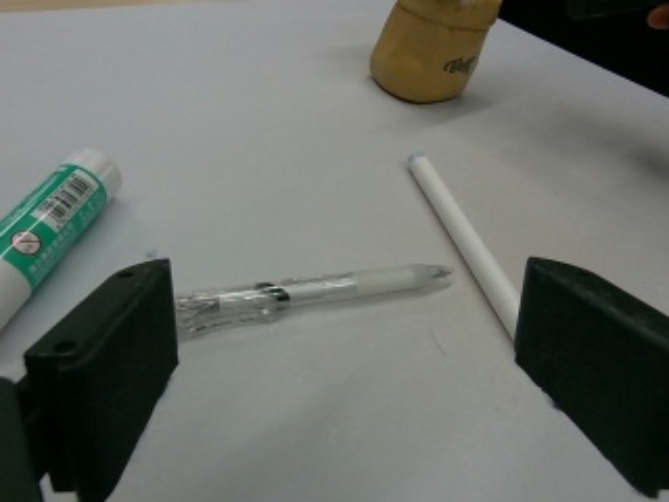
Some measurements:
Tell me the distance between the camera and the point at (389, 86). about 35.5 centimetres
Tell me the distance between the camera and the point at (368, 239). about 23.4 centimetres
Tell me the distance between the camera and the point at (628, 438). about 7.3 centimetres
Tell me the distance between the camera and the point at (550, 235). about 27.3 centimetres
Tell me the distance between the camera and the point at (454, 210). about 24.9 centimetres
